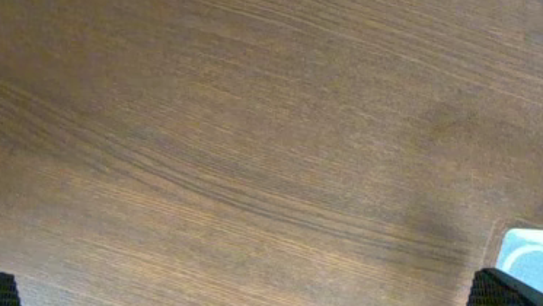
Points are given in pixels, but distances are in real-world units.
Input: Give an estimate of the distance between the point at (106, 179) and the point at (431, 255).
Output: It's about 28.3 centimeters.
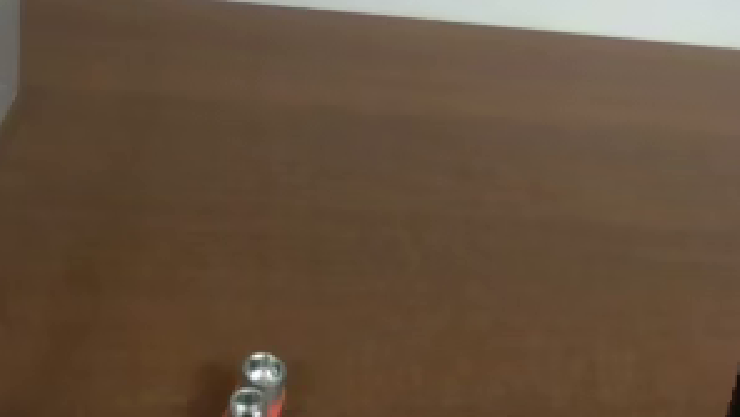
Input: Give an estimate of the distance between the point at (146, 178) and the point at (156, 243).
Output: It's about 5.3 centimeters.
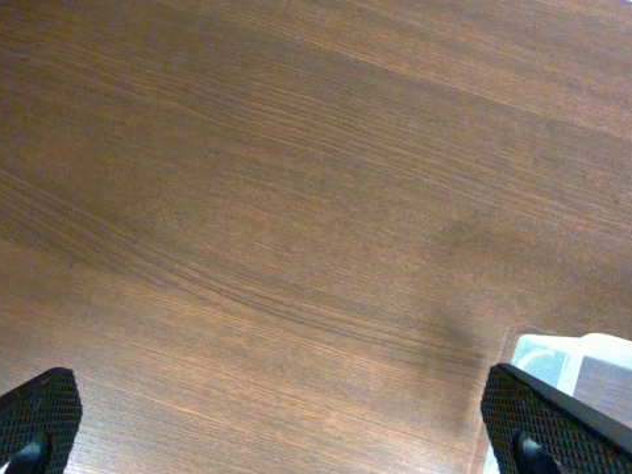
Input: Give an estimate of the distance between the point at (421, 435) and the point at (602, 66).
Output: It's about 41.3 centimeters.
